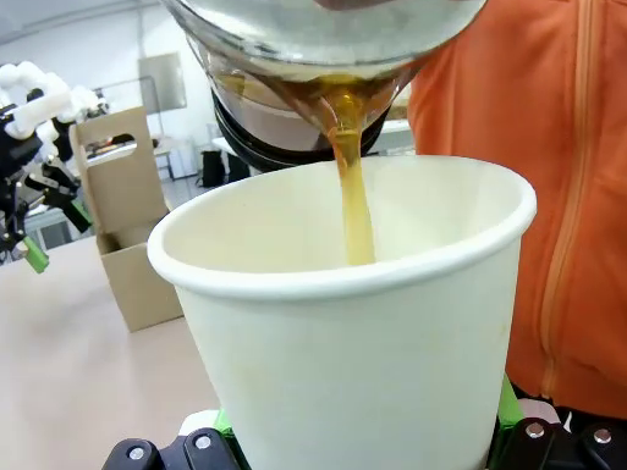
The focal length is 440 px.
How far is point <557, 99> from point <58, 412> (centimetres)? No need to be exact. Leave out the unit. 45
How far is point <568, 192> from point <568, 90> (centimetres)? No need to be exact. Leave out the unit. 6
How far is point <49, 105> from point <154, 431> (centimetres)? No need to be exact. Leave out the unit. 32
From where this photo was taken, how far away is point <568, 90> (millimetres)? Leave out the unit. 225
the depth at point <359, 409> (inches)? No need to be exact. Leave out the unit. 3
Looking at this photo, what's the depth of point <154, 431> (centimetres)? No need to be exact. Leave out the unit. 30
